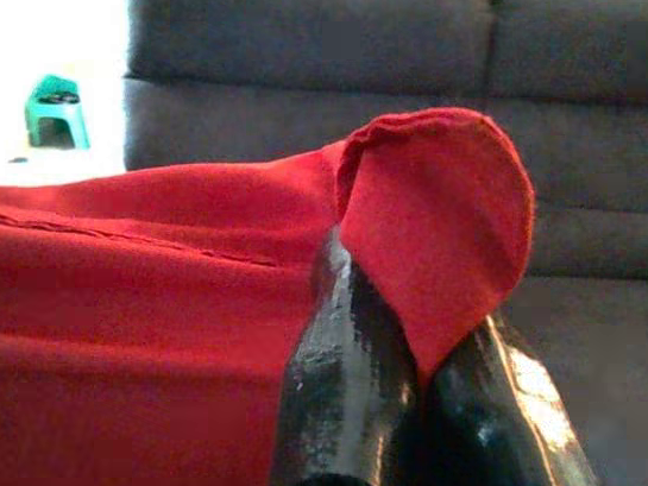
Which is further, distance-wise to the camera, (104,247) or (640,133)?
(640,133)

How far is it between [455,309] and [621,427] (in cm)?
65.0

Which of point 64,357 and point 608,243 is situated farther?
point 608,243

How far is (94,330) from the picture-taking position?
96 millimetres

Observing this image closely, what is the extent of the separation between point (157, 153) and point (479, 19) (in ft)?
2.02

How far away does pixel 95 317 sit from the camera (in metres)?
0.10

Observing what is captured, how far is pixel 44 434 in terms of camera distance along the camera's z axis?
9.1 cm

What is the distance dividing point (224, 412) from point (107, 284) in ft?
0.12

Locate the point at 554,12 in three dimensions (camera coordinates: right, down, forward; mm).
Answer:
(400, -401, 809)

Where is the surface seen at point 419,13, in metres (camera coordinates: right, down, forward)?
(0.162, -0.394, 0.800)

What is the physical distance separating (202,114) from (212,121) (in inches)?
0.85

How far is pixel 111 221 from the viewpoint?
4.63 inches

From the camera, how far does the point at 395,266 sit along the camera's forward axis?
63mm

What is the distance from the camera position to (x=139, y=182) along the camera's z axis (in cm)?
11.8

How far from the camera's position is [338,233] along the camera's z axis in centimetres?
7.4

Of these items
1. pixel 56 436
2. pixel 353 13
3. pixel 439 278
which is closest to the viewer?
pixel 439 278

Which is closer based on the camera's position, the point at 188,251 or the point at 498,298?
the point at 498,298

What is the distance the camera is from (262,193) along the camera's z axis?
0.11 meters

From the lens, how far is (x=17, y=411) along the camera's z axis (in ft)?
0.30

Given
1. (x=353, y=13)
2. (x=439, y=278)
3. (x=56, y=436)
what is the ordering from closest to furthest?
(x=439, y=278)
(x=56, y=436)
(x=353, y=13)

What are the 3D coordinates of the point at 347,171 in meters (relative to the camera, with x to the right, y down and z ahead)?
(0.003, -0.011, 0.071)

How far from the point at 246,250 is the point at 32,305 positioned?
4.5cm
